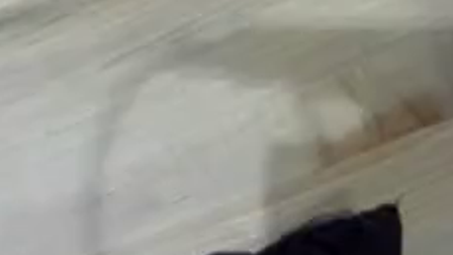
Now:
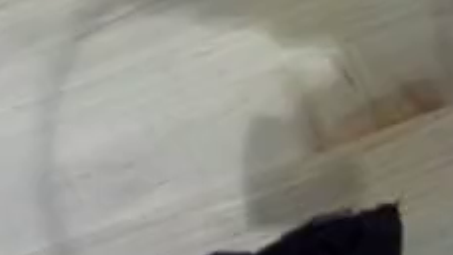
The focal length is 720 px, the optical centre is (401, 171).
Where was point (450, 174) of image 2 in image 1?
out of view
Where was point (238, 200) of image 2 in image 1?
[253, 214]
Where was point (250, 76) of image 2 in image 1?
[262, 96]
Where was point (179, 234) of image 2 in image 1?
[197, 247]
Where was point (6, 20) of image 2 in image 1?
[40, 53]
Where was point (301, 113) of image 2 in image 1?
[311, 129]
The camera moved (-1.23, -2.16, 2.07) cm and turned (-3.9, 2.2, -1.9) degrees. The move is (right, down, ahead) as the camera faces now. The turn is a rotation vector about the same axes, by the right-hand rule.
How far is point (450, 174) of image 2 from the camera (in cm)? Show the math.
Same point in image 1: out of view, so can't triangulate
Estimated depth ≈ 38.4 cm
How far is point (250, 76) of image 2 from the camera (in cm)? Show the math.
Same point in image 1: (262, 96)
Lens distortion: small
Without the rotation = (262, 96) rotated by (3.9, -2.2, 1.9) degrees = (235, 40)
Disparity in y = 40 − 76 = -36 px
Pixels from centre = 40 − 171 = -131 px
Depth = (focal length × move down − pixels from centre × move ahead) ÷ disparity = (720 × (-2.16) − (-131) × 2.07) ÷ (-36) = (-1555.2 − (-271.17)) ÷ (-36) = -1284.03 ÷ (-36) = 35.7 cm
